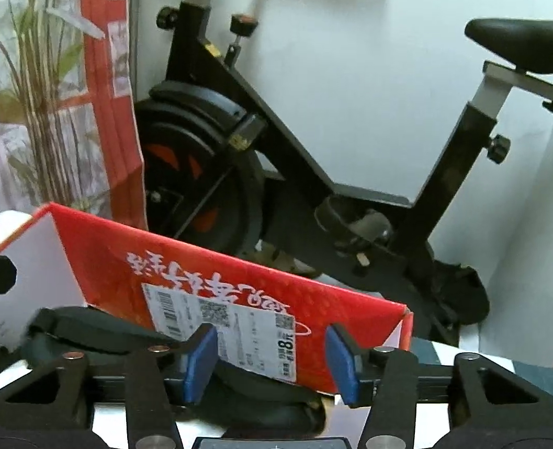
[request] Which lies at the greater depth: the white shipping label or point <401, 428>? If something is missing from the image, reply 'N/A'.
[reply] the white shipping label
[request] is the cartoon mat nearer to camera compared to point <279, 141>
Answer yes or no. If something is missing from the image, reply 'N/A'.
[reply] N/A
